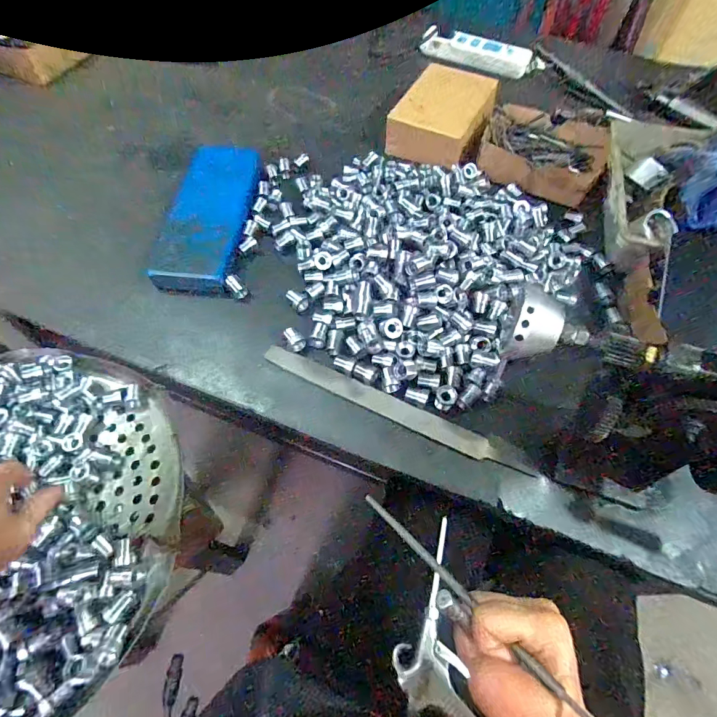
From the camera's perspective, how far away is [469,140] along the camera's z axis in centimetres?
58.7

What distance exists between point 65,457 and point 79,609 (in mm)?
159

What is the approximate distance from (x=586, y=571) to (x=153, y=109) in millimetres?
896

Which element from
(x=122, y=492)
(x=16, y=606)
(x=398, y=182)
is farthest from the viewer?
(x=398, y=182)

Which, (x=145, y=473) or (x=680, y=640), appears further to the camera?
(x=680, y=640)

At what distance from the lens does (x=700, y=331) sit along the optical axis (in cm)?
47.3

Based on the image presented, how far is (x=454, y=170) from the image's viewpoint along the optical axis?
0.59m

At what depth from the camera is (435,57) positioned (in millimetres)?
786

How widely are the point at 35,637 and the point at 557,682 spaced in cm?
39.1

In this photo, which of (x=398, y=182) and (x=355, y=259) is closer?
(x=355, y=259)

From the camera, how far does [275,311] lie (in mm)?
483

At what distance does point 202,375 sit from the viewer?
44.9 centimetres

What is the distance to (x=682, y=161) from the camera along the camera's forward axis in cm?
53.7

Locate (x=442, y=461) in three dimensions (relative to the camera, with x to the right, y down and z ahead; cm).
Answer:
(8.3, 10.2, 40.7)

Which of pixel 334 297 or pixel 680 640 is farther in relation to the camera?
pixel 680 640

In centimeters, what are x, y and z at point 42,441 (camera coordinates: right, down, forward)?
(-33.9, 8.9, 44.1)

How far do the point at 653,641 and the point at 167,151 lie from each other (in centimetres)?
135.5

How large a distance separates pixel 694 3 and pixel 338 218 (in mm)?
1815

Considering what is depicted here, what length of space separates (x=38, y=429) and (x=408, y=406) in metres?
0.41

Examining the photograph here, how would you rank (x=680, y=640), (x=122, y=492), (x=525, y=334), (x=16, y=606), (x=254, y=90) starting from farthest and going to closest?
(x=680, y=640)
(x=254, y=90)
(x=122, y=492)
(x=16, y=606)
(x=525, y=334)

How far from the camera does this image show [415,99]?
2.026 ft

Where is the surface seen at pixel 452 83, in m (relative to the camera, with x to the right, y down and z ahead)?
(0.146, -0.428, 0.638)

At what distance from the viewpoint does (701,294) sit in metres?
0.48
